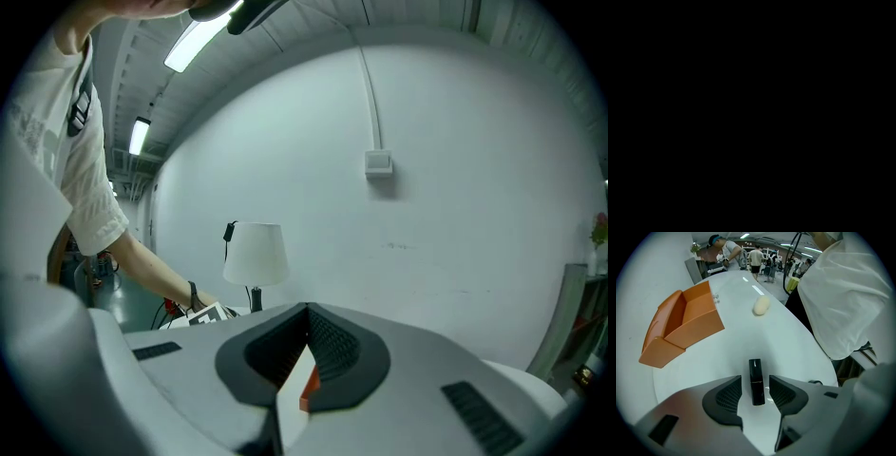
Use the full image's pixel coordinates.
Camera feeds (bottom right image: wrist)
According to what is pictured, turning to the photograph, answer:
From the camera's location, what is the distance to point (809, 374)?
0.120 metres

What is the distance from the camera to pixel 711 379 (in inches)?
4.20

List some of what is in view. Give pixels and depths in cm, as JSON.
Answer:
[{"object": "black tube", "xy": [755, 371], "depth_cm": 10.8}]

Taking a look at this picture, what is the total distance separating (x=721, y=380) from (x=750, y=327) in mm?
121

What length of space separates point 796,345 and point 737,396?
164 mm

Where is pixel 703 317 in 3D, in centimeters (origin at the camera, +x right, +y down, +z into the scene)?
(-9.2, -4.6, 9.5)

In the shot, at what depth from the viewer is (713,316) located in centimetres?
10.5

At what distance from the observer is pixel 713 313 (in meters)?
0.101

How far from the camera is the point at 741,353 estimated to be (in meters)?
0.130

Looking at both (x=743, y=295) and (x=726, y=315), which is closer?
(x=726, y=315)

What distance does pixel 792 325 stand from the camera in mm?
164

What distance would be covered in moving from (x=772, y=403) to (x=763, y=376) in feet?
0.188

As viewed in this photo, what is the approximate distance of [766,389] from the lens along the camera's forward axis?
0.353 feet

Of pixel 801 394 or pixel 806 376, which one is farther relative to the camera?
pixel 806 376

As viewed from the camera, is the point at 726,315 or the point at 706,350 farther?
the point at 726,315

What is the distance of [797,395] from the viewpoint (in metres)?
0.045

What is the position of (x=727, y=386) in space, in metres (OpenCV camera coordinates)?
(-0.035, 0.054, 0.073)

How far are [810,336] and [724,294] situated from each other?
32.8cm
